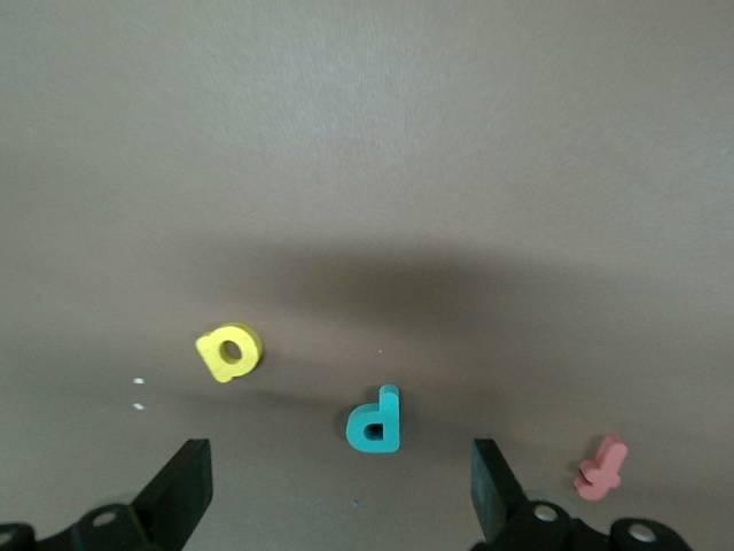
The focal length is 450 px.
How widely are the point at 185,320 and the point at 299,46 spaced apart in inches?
5.16

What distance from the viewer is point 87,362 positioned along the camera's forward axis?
212 millimetres

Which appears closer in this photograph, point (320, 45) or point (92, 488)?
point (320, 45)

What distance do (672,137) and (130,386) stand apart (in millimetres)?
271

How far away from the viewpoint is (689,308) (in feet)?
0.669

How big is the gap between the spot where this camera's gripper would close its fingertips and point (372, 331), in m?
0.059

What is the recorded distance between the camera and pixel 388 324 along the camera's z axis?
0.207 m

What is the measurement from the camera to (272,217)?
0.645ft

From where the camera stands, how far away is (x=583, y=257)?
0.199m

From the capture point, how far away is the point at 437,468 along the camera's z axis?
223 mm

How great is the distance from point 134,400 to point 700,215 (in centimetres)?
27.6

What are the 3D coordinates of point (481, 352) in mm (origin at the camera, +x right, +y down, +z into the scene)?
(52, 34, 210)

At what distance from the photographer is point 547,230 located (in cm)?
19.7

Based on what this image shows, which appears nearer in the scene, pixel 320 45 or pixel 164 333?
pixel 320 45

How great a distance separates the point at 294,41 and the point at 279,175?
0.054 meters

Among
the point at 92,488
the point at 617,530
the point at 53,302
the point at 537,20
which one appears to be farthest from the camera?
the point at 92,488

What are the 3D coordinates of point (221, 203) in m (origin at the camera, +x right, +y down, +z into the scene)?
(-0.065, -0.034, 0.195)

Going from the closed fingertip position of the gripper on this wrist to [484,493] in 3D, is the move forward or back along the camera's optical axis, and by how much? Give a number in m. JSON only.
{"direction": "back", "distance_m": 0.034}

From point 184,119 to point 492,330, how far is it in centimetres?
16.5

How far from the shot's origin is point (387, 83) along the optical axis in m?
0.184

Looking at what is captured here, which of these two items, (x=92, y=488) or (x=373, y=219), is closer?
(x=373, y=219)

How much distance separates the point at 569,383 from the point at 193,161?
0.201 m

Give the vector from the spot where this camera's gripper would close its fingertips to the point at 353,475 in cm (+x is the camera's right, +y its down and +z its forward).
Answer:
(0.2, 3.7, 6.0)

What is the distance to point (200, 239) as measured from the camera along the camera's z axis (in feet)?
0.652

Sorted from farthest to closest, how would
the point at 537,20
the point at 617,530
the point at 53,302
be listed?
the point at 53,302, the point at 537,20, the point at 617,530

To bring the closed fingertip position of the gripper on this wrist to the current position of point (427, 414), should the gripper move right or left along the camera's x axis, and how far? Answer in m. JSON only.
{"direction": "right", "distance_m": 0.038}

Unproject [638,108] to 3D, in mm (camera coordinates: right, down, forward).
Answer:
(112, -72, 185)
